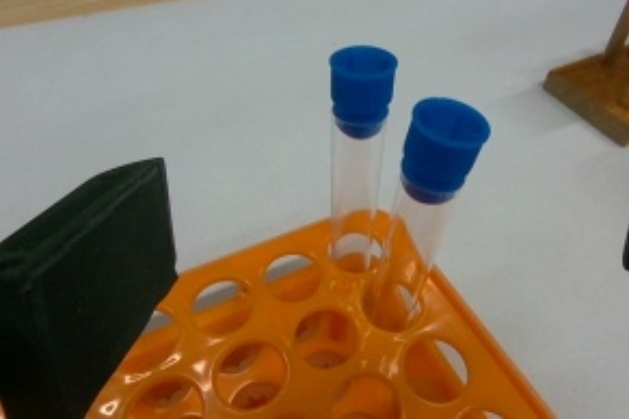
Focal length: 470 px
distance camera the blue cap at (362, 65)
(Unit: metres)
roughly 0.116 m

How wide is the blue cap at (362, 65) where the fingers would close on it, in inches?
roughly 0.6 in

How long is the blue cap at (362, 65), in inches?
roughly 0.9 in

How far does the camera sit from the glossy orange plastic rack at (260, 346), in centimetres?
roughly 13.3 cm

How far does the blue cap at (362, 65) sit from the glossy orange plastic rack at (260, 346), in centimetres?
roughly 8.3 cm

